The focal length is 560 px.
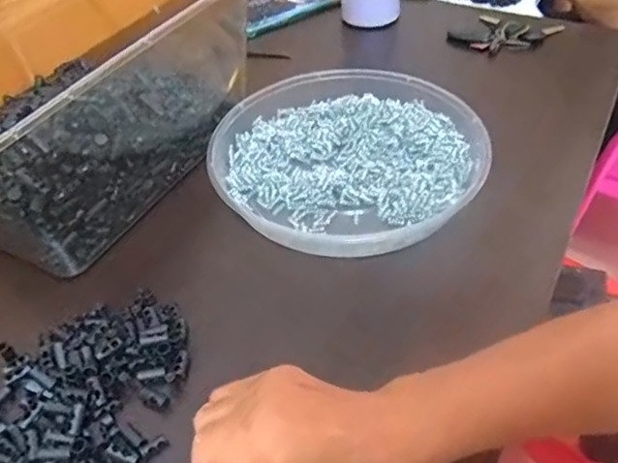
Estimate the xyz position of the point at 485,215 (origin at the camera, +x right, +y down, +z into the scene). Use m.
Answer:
(0.233, -0.021, 0.742)

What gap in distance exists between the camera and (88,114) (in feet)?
1.351

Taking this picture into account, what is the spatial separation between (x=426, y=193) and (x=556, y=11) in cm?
75.4

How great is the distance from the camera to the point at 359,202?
1.567 feet

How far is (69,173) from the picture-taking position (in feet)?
1.297

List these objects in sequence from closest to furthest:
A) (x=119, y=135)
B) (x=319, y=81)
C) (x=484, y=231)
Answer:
(x=119, y=135), (x=319, y=81), (x=484, y=231)

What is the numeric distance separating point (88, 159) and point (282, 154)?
0.182 meters

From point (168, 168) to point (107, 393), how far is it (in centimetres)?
20.8

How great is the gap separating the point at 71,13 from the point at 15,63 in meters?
0.101

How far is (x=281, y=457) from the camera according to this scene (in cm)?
25.4

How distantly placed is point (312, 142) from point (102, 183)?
0.200 metres

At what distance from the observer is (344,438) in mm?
263

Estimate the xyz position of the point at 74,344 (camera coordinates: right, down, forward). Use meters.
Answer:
(-0.160, 0.077, 0.384)

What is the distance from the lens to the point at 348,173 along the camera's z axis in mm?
498

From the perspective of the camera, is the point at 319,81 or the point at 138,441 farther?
the point at 319,81

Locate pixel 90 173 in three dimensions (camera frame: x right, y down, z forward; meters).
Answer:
(-0.159, -0.042, 0.410)

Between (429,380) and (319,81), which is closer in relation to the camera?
(429,380)

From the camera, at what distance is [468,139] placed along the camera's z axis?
0.499 meters

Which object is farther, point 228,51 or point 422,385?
point 228,51

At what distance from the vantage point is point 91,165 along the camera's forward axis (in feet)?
1.339

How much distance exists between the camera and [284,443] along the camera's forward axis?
0.256 meters

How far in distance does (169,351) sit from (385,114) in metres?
0.307

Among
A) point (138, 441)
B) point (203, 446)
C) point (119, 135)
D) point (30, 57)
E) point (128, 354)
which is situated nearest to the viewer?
point (203, 446)
